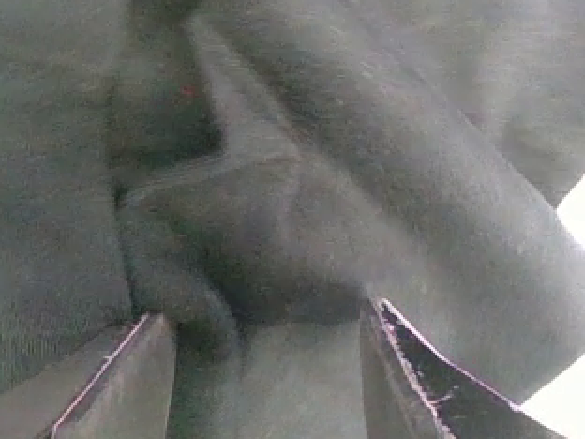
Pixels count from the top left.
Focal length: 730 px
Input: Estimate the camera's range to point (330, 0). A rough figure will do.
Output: around 0.13 m
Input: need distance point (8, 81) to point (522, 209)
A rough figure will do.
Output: around 0.10 m
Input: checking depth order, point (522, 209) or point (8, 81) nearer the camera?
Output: point (8, 81)
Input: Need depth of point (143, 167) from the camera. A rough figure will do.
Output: around 0.14 m
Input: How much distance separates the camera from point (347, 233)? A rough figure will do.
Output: around 0.15 m
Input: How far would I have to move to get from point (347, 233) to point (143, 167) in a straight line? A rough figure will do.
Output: around 0.04 m
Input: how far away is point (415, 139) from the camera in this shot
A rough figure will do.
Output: around 0.14 m
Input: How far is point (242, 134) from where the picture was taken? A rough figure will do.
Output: around 0.14 m
